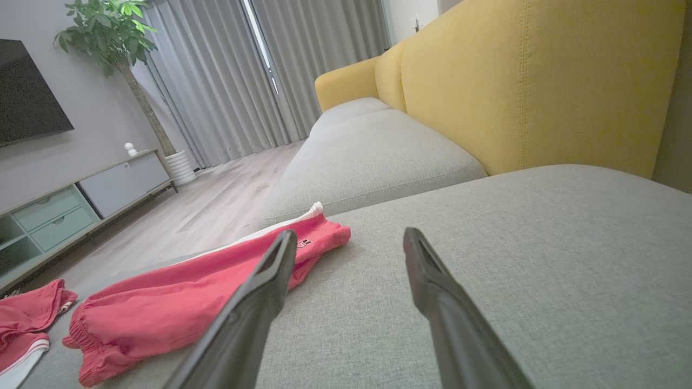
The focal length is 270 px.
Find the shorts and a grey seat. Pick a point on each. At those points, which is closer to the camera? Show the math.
Shorts: pixel (179, 302), depth: about 26.1 cm
Grey seat: pixel (540, 260), depth: about 23.2 cm
Depths: 23.2 < 26.1
Closer to the camera: grey seat
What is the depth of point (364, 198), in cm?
58.3
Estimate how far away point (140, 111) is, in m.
2.933
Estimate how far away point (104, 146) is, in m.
2.424
